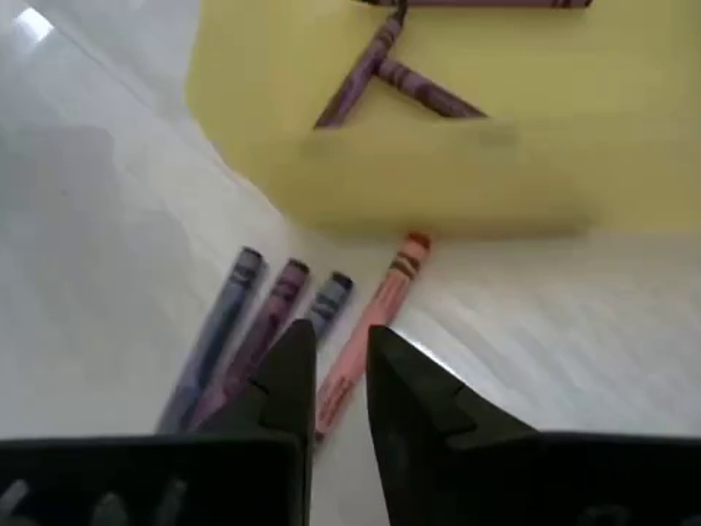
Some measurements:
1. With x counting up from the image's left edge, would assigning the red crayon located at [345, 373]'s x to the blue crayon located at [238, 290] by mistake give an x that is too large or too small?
too large
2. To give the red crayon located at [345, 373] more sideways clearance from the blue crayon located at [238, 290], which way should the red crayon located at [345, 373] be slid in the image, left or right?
right
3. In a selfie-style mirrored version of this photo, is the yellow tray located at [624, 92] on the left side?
yes
